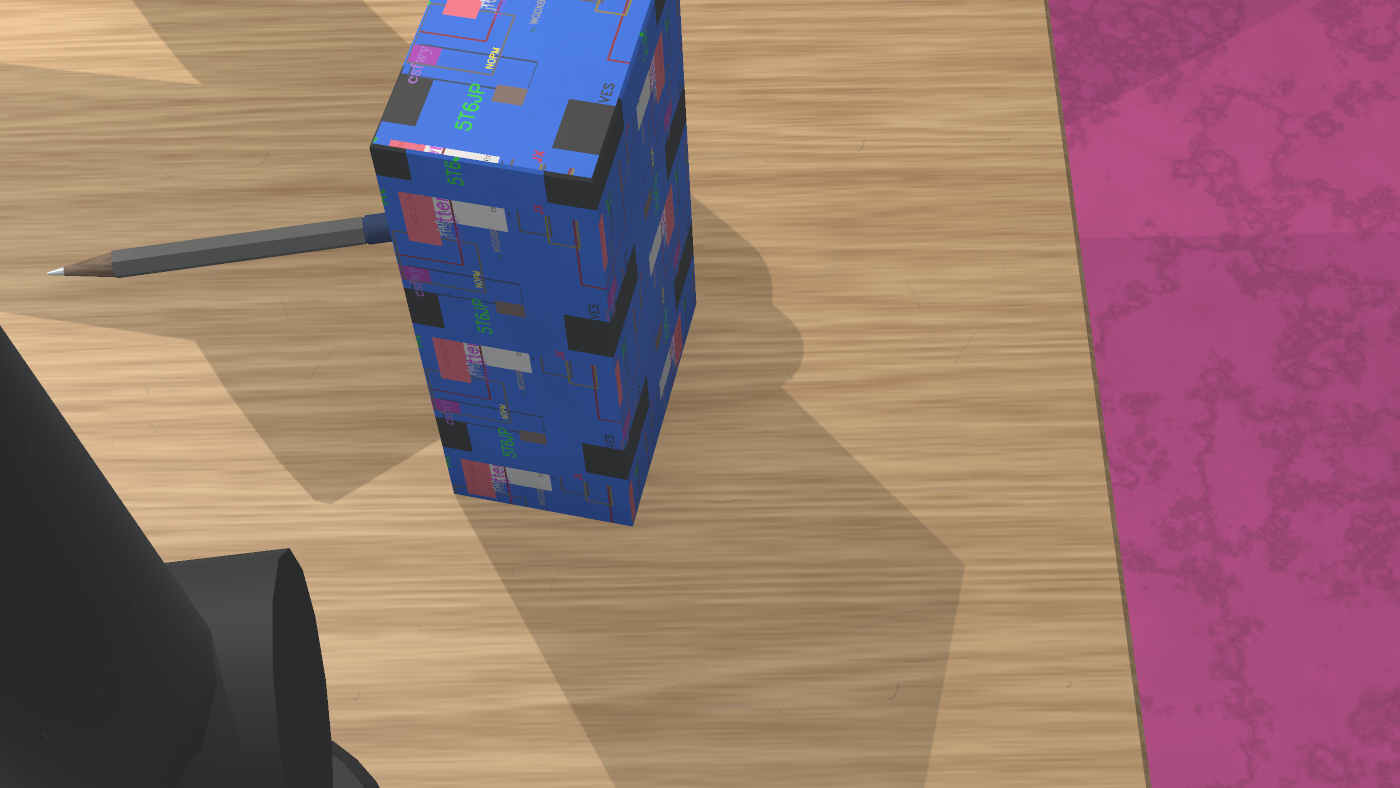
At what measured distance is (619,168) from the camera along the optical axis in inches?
21.60

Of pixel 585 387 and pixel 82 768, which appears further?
pixel 585 387

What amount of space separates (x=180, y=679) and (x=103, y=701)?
0.103 feet

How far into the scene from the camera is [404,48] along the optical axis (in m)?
0.78

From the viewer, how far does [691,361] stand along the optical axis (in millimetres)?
696

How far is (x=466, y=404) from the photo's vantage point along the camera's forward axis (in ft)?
2.04

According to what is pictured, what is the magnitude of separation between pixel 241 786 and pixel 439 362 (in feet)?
0.60

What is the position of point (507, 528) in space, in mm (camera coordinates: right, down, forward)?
(-60, 42, 662)

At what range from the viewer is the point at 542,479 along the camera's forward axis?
0.65 meters

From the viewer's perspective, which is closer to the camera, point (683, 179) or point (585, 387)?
point (585, 387)

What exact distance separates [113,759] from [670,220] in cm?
27.1

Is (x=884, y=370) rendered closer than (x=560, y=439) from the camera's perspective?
No

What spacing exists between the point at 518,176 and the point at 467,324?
7.2 centimetres

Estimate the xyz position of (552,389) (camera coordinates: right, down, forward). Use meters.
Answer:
(-0.042, -0.001, 0.605)

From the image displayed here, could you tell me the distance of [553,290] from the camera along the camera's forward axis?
564mm

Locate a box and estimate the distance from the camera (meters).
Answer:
[544, 240], 0.546 meters

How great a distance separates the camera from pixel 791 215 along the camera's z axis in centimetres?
72.9

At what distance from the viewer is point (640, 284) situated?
60.4 cm
